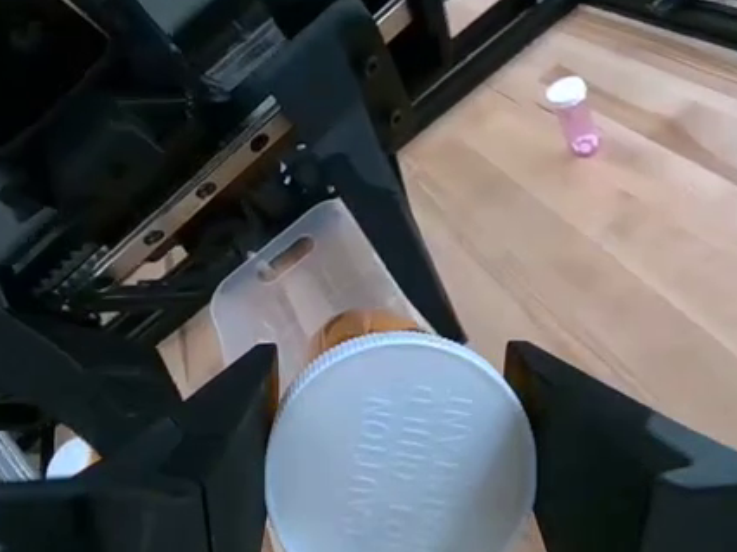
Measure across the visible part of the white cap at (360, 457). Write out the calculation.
Real size ≈ 4.3 cm
Edge pixels: (267, 457), (535, 457)
Size in pixels = 535 - 267 = 268 px
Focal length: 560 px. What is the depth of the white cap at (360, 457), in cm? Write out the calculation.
Distance = focal length * real size / size in pixels = 560 * 4.3 / 268 = 9.0 cm
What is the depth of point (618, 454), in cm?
6.8
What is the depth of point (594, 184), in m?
0.427
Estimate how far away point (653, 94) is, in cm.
44.7
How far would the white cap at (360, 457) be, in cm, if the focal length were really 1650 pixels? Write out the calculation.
Distance = focal length * real size / size in pixels = 1650 * 4.3 / 268 = 26.5 cm
